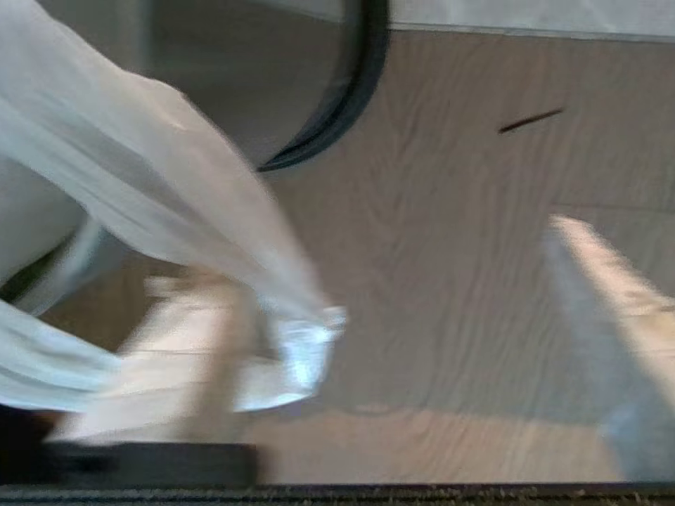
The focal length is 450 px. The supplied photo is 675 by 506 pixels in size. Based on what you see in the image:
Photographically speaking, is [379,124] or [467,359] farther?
[467,359]

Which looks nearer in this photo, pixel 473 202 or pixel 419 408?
pixel 473 202

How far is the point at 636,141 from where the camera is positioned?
378 millimetres

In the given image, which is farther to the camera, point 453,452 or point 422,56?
point 453,452

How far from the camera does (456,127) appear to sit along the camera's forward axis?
1.294 feet

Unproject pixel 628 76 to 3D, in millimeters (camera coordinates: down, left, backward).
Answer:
(-147, -242, -361)

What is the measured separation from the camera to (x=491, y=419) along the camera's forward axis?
505 mm

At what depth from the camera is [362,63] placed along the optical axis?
0.38 meters

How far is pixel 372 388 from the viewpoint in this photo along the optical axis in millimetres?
508

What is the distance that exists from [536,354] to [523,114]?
24.9cm

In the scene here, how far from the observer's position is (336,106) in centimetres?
39.2

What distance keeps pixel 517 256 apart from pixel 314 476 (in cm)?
36.7

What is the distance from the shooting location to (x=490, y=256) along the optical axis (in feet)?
1.42

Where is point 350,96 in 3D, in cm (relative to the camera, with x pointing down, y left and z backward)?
(-13.3, -1.1, -38.8)

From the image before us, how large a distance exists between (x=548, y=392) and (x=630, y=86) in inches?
12.53

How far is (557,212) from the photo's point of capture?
0.41 meters

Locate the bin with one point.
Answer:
(256,78)

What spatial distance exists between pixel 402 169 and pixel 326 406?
286 millimetres
